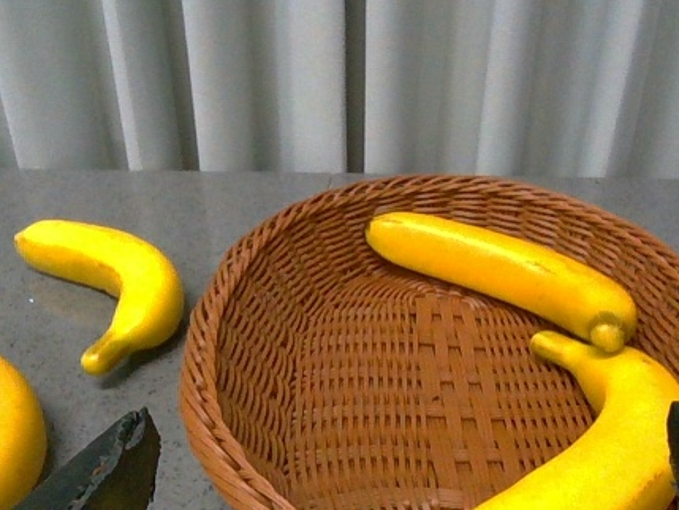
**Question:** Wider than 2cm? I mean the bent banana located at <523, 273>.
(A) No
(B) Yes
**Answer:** (B) Yes

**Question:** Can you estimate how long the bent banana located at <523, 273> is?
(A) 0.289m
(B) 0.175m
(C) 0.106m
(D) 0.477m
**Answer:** (B) 0.175m

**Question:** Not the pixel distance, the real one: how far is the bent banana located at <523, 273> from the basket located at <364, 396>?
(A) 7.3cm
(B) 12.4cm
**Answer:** (B) 12.4cm

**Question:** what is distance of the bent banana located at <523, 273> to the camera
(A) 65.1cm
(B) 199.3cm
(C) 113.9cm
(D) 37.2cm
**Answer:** (D) 37.2cm

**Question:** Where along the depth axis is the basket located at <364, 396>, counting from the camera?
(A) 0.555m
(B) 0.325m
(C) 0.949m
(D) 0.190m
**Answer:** (B) 0.325m

